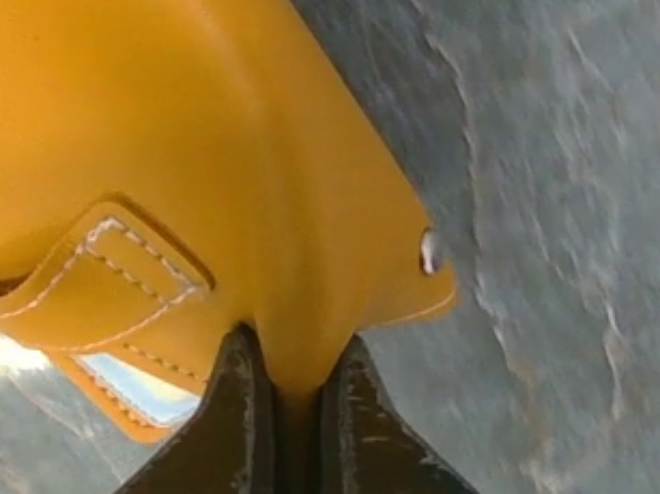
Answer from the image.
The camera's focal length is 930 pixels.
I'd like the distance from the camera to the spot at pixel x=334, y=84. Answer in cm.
13.0 cm
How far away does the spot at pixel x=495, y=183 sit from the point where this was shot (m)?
0.163 m
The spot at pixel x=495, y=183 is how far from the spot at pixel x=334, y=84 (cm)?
4.5 cm
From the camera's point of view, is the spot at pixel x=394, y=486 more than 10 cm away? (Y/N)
N
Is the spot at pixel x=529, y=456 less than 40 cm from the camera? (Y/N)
Y
